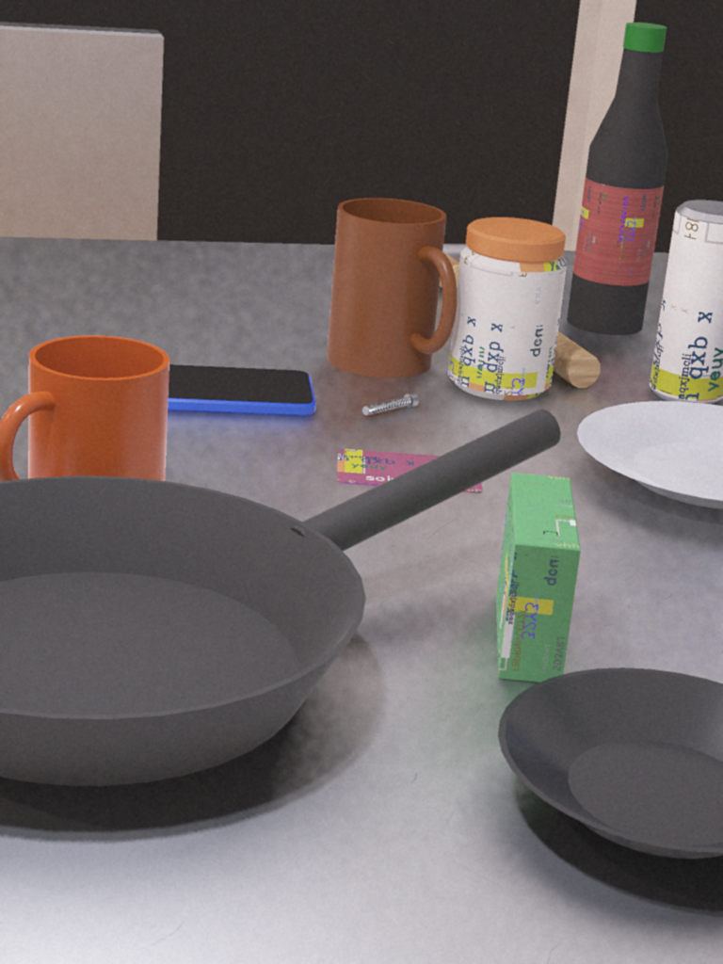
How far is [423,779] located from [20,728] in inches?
6.64

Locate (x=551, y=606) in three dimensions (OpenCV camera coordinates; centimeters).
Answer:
(8.7, 5.7, 77.4)

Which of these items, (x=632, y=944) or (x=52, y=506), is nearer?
(x=632, y=944)

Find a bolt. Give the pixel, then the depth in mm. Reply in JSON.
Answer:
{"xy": [393, 404], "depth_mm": 1111}

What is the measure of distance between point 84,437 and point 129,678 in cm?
17.8

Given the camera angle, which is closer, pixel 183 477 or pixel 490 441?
pixel 490 441

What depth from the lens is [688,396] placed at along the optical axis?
46.06 inches

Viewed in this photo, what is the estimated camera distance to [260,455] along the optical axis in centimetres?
102.6

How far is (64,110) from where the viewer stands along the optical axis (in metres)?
2.50

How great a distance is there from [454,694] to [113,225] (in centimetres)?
192.3

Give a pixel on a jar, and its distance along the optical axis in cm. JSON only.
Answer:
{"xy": [507, 308], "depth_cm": 112.4}

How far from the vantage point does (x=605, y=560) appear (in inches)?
36.34

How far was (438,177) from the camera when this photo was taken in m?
4.08

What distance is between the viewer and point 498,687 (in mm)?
782

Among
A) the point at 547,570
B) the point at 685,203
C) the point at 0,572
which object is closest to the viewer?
the point at 547,570

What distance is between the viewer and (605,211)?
1284 mm

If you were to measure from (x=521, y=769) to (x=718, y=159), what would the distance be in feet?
12.35

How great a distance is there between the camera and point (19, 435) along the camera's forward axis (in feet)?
3.36

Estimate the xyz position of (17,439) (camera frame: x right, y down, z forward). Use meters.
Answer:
(-0.207, -0.026, 1.018)
